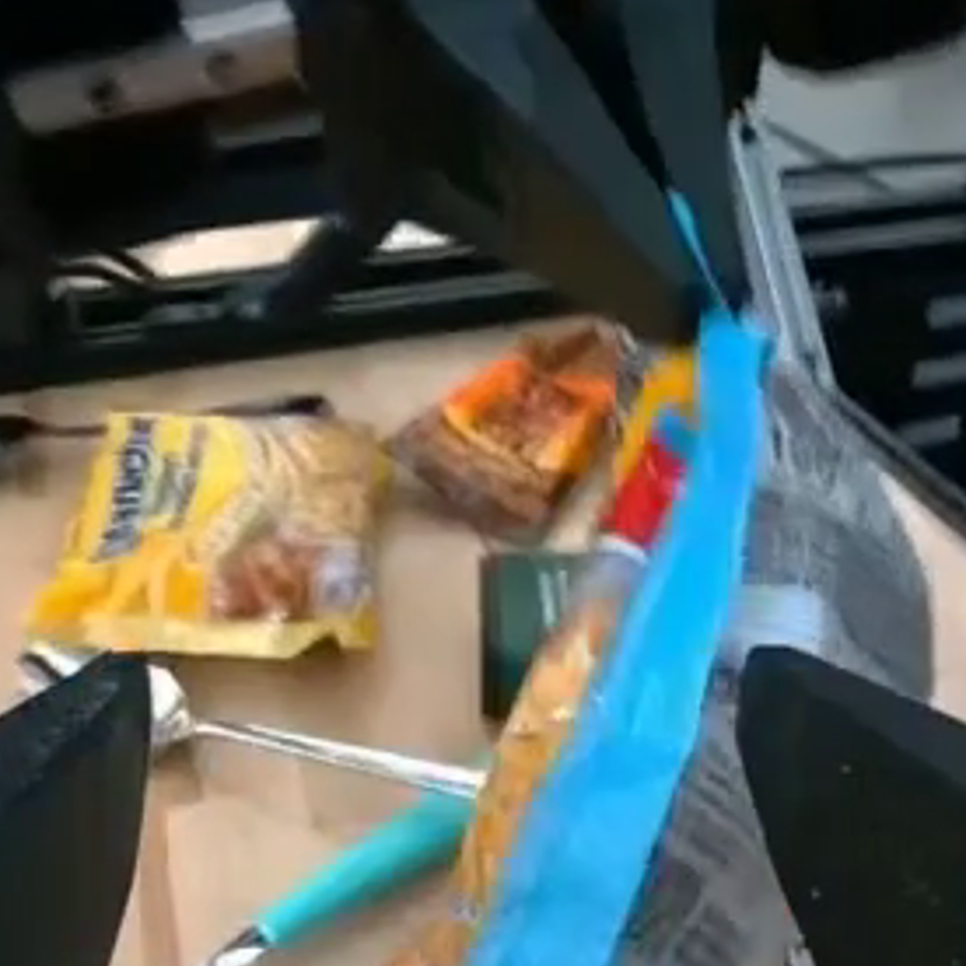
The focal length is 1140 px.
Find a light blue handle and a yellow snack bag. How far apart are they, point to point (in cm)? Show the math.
Light blue handle: pixel (411, 848), depth ≈ 31.6 cm
Yellow snack bag: pixel (222, 526), depth ≈ 40.0 cm
Offset across the image ≈ 10.7 cm
Depth offset = 40.0 − 31.6 = 8.4 cm
Straight-line distance = √(offset across the image² + depth offset²) = √(10.7² + 8.4²) = 13.6 cm
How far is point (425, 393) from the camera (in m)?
0.552
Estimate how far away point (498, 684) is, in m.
0.360
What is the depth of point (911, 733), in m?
0.084
